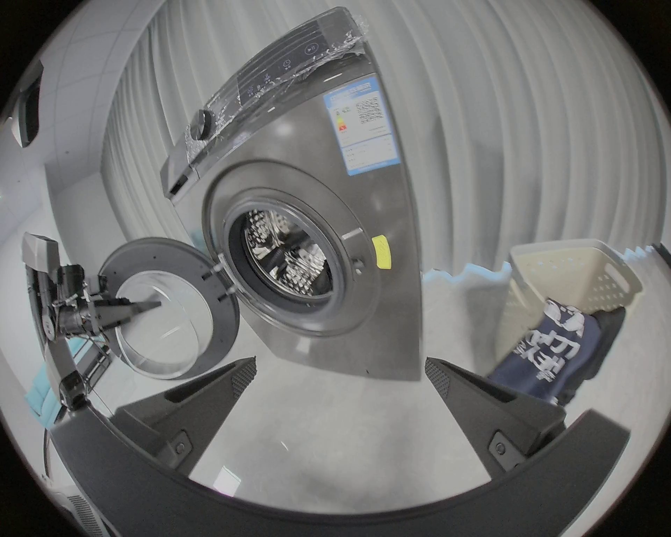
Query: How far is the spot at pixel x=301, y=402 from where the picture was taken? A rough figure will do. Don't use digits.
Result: fifty-four centimetres
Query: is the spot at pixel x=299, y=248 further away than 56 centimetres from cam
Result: yes
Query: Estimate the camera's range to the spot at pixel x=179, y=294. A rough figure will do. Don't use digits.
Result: thirty-six centimetres
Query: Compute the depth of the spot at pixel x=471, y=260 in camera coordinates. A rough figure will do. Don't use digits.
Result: eighty-one centimetres
